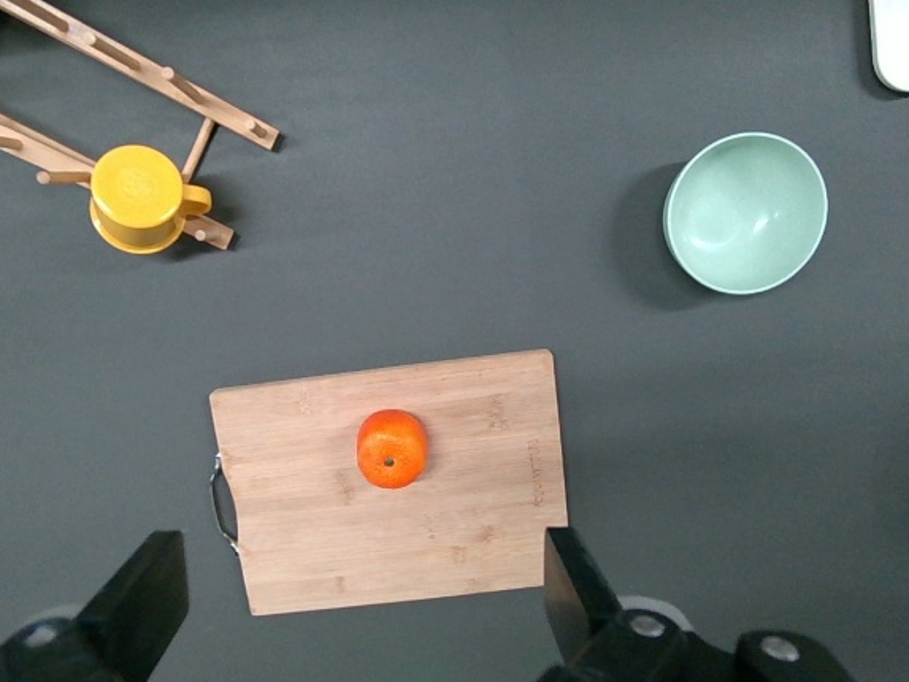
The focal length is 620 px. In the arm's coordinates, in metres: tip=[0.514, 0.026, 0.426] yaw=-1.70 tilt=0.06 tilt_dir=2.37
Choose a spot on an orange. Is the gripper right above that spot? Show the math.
Orange: pixel (392, 433)
Going straight down, the gripper lands at: (410, 342)
Offset right in the picture ~ -0.015 m
Offset up in the picture ~ -0.072 m
Picture right, in the arm's axes = (cos(yaw), sin(yaw)) = (cos(-1.70), sin(-1.70)) = (-0.129, -0.992)
Picture up, in the arm's axes = (-sin(yaw), cos(yaw)) = (0.992, -0.129)
Move = offset right * picture right + offset up * picture up = -0.015 * (-0.129, -0.992) + (-0.072) * (0.992, -0.129) = (-0.069, 0.024) m
Target = tip + move = (0.514, 0.026) + (-0.069, 0.024) = (0.445, 0.050) m
Length of the move = sqrt((-0.069)**2 + 0.024**2) = 0.073 m
Lined up (within 0.02 m)? 0.073 >= 0.02, so no
